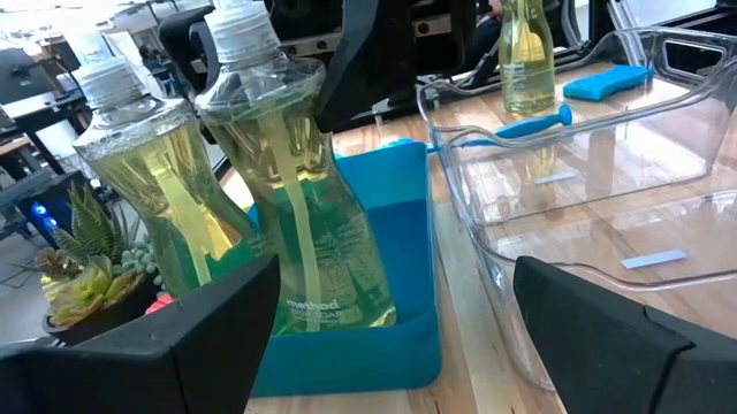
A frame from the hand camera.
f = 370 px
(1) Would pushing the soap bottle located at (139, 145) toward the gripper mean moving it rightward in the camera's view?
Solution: Yes.
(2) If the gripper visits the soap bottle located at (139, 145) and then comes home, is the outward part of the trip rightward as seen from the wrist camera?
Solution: No.
